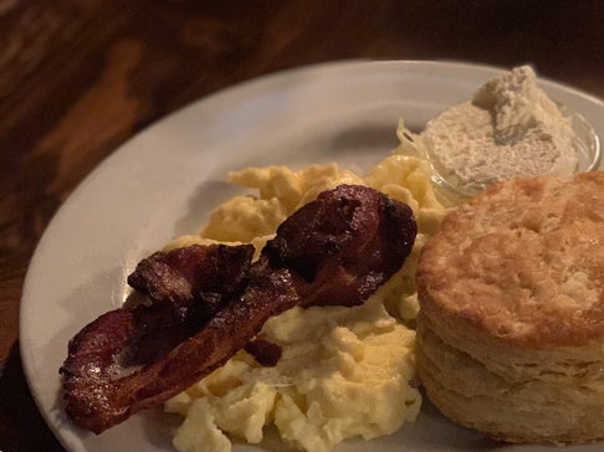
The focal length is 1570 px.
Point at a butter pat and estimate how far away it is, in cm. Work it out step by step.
Position in the image: (501, 135)
Endpoints: (426, 152), (571, 121)
Span in the image = √((571 - 426)² + (152 - 121)²) = 148 px
Real span ≈ 5.3 cm
Distance = focal length · real span / span in the image = 1570 · 5.3 / 148 = 56.2 cm
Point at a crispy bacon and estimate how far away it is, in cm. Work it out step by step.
Position in the image: (230, 304)
Endpoints: (64, 394), (409, 210)
Span in the image = √((409 - 64)² + (394 - 210)²) = 391 px
Real span ≈ 12.3 cm
Distance = focal length · real span / span in the image = 1570 · 12.3 / 391 = 49.4 cm
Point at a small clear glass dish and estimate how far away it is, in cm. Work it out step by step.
Position in the image: (581, 144)
Endpoints: (438, 186), (598, 135)
Span in the image = √((598 - 438)² + (186 - 135)²) = 168 px
Real span ≈ 6.1 cm
Distance = focal length · real span / span in the image = 1570 · 6.1 / 168 = 57.0 cm
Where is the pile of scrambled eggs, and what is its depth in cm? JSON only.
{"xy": [315, 340], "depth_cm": 50.5}
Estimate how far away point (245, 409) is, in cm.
47.7
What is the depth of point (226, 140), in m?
0.600
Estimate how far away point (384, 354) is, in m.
0.500
